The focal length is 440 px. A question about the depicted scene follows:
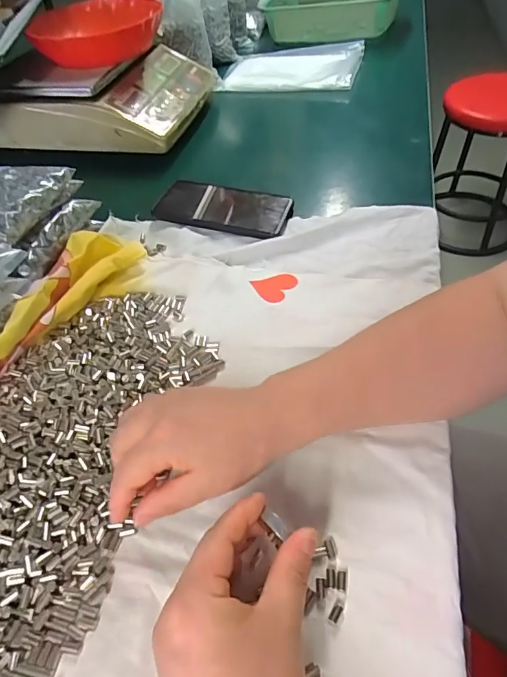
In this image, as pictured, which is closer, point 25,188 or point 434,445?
point 434,445

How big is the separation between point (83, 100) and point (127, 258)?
11.84 inches

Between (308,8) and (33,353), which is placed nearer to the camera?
(33,353)

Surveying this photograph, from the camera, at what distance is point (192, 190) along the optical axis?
0.555 metres

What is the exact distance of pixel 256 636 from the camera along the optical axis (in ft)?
0.685

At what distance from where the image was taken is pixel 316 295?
0.437m

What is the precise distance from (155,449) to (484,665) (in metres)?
0.452

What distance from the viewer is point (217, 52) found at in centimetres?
86.6

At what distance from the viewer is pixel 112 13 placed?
0.676 m

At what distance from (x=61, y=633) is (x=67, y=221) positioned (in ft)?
1.243

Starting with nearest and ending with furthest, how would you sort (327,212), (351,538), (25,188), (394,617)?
(394,617)
(351,538)
(25,188)
(327,212)

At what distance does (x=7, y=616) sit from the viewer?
269 mm

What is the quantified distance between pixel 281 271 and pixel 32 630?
13.79 inches

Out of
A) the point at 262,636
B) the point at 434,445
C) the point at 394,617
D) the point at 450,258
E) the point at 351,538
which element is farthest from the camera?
the point at 450,258

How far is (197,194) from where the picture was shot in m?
0.552

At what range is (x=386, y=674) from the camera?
251 millimetres

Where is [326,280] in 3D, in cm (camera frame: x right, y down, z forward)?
(7.3, -5.9, 44.7)

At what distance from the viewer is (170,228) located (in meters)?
0.521

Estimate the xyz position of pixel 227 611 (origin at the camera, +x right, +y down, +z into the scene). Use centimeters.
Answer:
(-1.2, 12.5, 21.2)

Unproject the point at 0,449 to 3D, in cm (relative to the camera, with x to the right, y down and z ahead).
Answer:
(-18.8, 8.1, 32.8)

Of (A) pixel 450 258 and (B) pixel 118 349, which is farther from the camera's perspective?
(A) pixel 450 258

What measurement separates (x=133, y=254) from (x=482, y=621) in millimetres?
490

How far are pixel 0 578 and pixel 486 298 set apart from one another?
38.0cm
